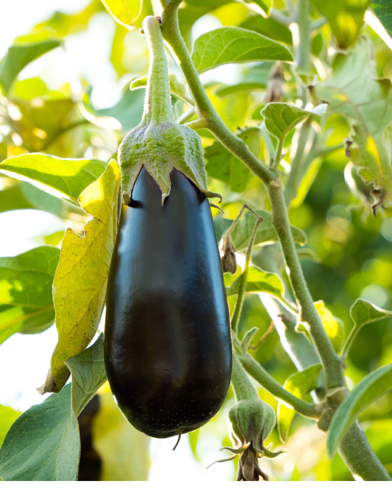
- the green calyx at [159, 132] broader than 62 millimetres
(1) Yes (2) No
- 2
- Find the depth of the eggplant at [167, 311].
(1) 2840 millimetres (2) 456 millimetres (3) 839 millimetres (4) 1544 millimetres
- 2
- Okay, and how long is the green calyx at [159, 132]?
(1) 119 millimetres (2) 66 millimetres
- 1
